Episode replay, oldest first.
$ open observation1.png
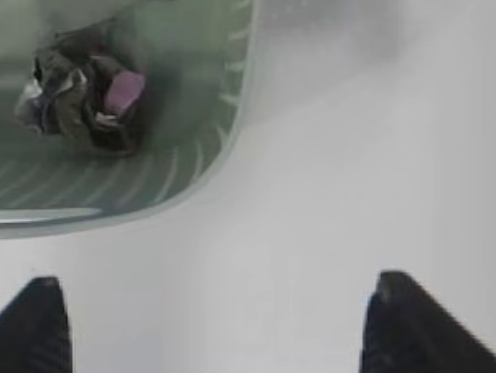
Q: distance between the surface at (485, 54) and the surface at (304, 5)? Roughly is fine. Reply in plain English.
The estimated distance from the surface at (304, 5) to the surface at (485, 54) is 7cm.
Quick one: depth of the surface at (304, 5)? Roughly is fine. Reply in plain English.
The picture puts the surface at (304, 5) at a depth of 29cm.
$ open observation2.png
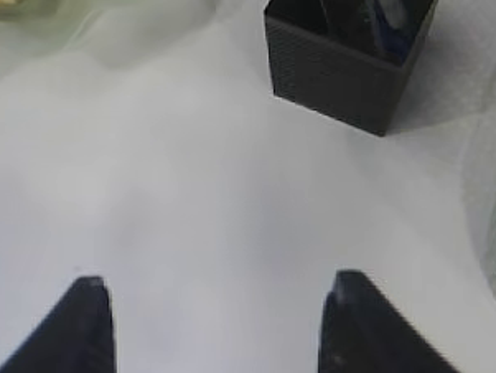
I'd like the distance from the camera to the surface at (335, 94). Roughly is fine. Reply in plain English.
Seen from the camera, the surface at (335, 94) lies at a depth of 44cm.
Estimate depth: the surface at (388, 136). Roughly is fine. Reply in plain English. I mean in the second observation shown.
The picture puts the surface at (388, 136) at a depth of 47cm.
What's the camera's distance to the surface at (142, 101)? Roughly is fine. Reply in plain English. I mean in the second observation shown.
The surface at (142, 101) has a depth from the camera of 49cm.
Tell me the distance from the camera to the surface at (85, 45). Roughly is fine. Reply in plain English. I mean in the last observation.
The distance between the camera and the surface at (85, 45) comes out to 51cm.
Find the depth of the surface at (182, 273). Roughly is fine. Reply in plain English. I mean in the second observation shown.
Relative to the camera, the surface at (182, 273) sits at a depth of 47cm.
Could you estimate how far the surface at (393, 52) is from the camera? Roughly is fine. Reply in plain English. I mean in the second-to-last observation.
In camera coordinates, the surface at (393, 52) has a depth of 29cm.
